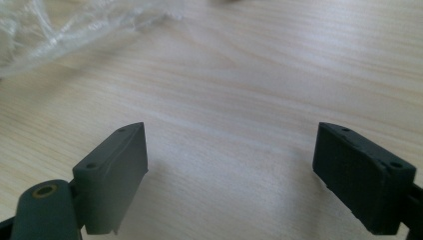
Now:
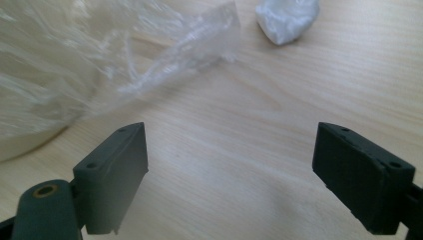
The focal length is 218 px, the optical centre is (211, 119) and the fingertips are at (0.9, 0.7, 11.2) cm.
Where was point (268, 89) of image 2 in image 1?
[220, 46]
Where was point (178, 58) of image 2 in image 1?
[106, 12]
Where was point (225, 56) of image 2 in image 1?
[172, 13]
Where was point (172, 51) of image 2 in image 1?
[96, 2]
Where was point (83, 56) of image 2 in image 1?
out of view
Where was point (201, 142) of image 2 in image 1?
[140, 109]
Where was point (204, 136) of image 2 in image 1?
[144, 102]
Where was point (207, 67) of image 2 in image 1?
[148, 26]
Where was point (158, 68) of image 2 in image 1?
[80, 23]
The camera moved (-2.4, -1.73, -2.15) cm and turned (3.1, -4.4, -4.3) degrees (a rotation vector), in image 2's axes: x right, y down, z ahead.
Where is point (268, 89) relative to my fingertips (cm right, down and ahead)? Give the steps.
In image 1: (220, 46)
Lens distortion: small
With the camera's turn undone = (220, 46) rotated by (-3.1, 4.4, 4.3) degrees = (242, 60)
Shift in y = 60 - 89 = -29 px
Pixels from centre = 60 - 119 = -59 px
Depth = (focal length * move down - pixels from centre * move ahead) / shift = (218 * (-1.73) - (-59) * (-2.15)) / (-29) = (-377.14 - 126.85) / (-29) = -503.99 / (-29) = 17.4 cm
Right of the camera = (x - centre x) * depth / focal length = (268 - 211) * 17.4 / 218 = 4.5 cm
Down from the camera = (y - centre y) * depth / focal length = (89 - 119) * 17.4 / 218 = -2.4 cm
From the fingertips = (right, down, depth) - fingertips = (4.5, -2.4, 17.4) - (0.9, 0.7, 11.2) = (3.6, -3.1, 6.2) cm
Is that point where the fingertips would close? no
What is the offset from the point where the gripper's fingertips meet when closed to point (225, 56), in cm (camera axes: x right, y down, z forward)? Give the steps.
In image 1: (172, 13)
Lens distortion: small
With the camera's turn undone = (172, 13) rotated by (-3.1, 4.4, 4.3) degrees = (197, 26)
Shift in y = 26 - 56 = -30 px
Pixels from centre = 26 - 119 = -93 px
Depth = (focal length * move down - pixels from centre * move ahead) / shift = (218 * (-1.73) - (-93) * (-2.15)) / (-30) = (-377.14 - 199.95) / (-30) = -577.09 / (-30) = 19.2 cm
Right of the camera = (x - centre x) * depth / focal length = (225 - 211) * 19.2 / 218 = 1.2 cm
Down from the camera = (y - centre y) * depth / focal length = (56 - 119) * 19.2 / 218 = -5.5 cm
From the fingertips = (right, down, depth) - fingertips = (1.2, -5.5, 19.2) - (0.9, 0.7, 11.2) = (0.3, -6.2, 8.0) cm
Is that point where the fingertips would close? no
